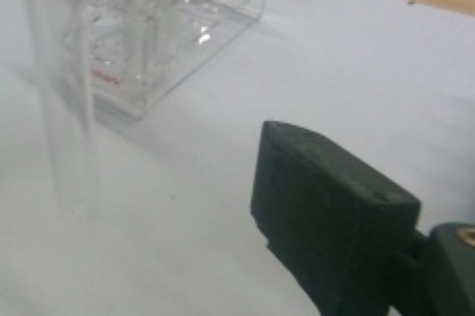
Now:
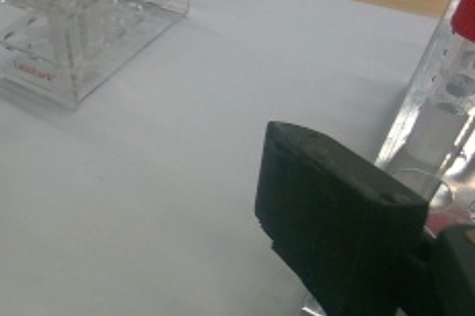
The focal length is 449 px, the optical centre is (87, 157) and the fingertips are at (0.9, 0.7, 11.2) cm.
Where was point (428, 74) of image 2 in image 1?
out of view
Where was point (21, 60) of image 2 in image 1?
[89, 62]
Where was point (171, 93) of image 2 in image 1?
[246, 105]
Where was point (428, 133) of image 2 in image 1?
out of view
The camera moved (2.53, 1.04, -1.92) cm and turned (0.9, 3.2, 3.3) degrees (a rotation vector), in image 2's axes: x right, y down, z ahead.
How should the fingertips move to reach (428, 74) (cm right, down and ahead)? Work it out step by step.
Same point in image 1: out of view, so can't triangulate
Estimated depth: about 19.1 cm
Right of the camera: about 14.7 cm
Down from the camera: about -3.6 cm
From the fingertips = (right, down, depth) - fingertips = (14.7, -3.6, 19.1) - (0.9, 0.7, 11.2) = (13.8, -4.3, 7.9) cm
Between the fingers? no
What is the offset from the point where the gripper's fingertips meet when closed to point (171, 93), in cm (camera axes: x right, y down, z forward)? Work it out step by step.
Same point in image 1: (246, 105)
Lens distortion: small
Corrected for the turn = (246, 105) rotated by (-0.9, -3.2, -3.3) degrees = (215, 105)
Parallax in x = 215 - 171 = 44 px
Pixels from centre = 215 - 87 = 128 px
Depth = (focal length * move right - pixels from centre * move ahead) / parallax = (449 * 2.53 - 128 * (-1.92)) / 44 = (1135.97 - (-245.76)) / 44 = 1381.73 / 44 = 31.4 cm
Right of the camera = (x - centre x) * depth / focal length = (171 - 87) * 31.4 / 449 = 5.9 cm
Down from the camera = (y - centre y) * depth / focal length = (93 - 157) * 31.4 / 449 = -4.5 cm
From the fingertips = (right, down, depth) - fingertips = (5.9, -4.5, 31.4) - (0.9, 0.7, 11.2) = (5.0, -5.2, 20.2) cm
Between the fingers? no
